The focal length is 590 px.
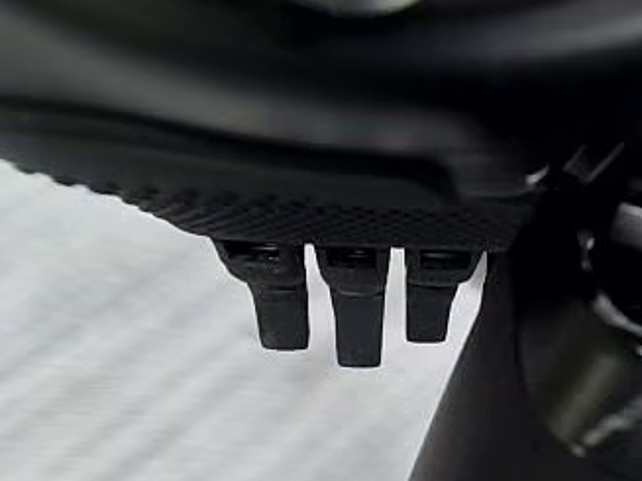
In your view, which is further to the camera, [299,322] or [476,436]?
[299,322]

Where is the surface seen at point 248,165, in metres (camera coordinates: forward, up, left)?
(0.069, 0.008, 0.007)

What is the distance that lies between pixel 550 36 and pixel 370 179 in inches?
0.96

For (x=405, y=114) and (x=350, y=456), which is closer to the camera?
(x=405, y=114)

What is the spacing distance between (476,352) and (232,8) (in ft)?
0.16

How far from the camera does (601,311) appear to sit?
62mm

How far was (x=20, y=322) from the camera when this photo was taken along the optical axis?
23.43 inches

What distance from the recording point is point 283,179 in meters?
0.07

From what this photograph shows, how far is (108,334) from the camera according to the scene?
596mm

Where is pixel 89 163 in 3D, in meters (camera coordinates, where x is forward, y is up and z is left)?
(0.071, 0.007, 0.024)

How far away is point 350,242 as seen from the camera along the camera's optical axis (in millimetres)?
89

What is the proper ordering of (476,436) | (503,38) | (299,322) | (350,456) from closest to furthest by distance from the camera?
1. (503,38)
2. (476,436)
3. (299,322)
4. (350,456)

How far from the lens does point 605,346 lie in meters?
0.06

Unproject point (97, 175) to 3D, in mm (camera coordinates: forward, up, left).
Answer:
(73, 6, 24)

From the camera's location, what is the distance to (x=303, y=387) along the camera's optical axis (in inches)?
22.86

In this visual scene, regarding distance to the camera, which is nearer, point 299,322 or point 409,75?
point 409,75

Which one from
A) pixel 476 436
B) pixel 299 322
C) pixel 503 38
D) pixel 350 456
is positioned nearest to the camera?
pixel 503 38

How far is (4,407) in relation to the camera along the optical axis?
563 mm

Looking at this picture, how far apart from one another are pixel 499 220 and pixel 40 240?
623 mm

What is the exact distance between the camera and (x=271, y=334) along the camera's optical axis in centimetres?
16.5

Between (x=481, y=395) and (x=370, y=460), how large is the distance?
51.0 centimetres

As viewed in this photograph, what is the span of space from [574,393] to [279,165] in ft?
0.14
